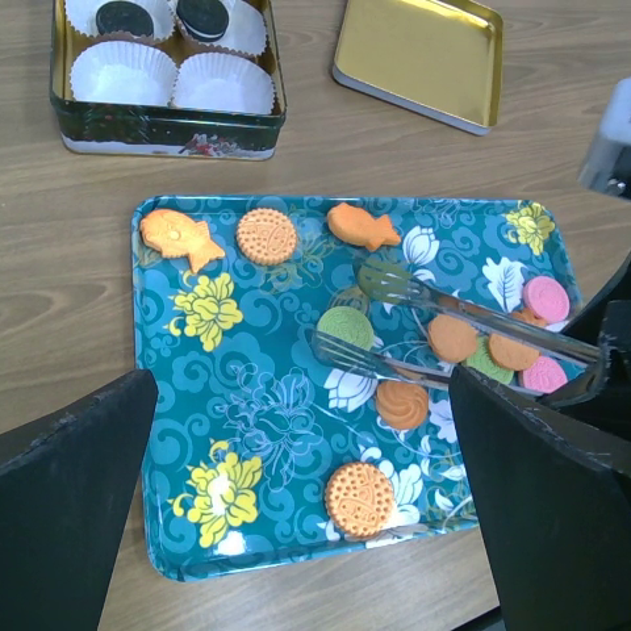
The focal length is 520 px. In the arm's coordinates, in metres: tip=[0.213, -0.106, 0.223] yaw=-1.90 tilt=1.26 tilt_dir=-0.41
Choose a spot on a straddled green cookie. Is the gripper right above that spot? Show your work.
Straddled green cookie: pixel (345, 325)
Going straight down, the gripper lands at: (228, 458)
Error right in the picture ≈ 0.083 m
Error up in the picture ≈ 0.099 m
Picture right, in the arm's axes = (cos(yaw), sin(yaw)) = (cos(-1.90), sin(-1.90)) = (-0.323, -0.946)
Picture up, in the arm's axes = (-sin(yaw), cos(yaw)) = (0.946, -0.323)
Move = error right × picture right + error up × picture up = 0.083 × (-0.323, -0.946) + 0.099 × (0.946, -0.323) = (0.067, -0.110) m
New position = tip + move = (0.213, -0.106) + (0.067, -0.110) = (0.280, -0.216) m
Length of the move = √(0.067² + (-0.110)²) = 0.129 m
Lined up (within 0.02 m)? 0.129 ≥ 0.02, so no
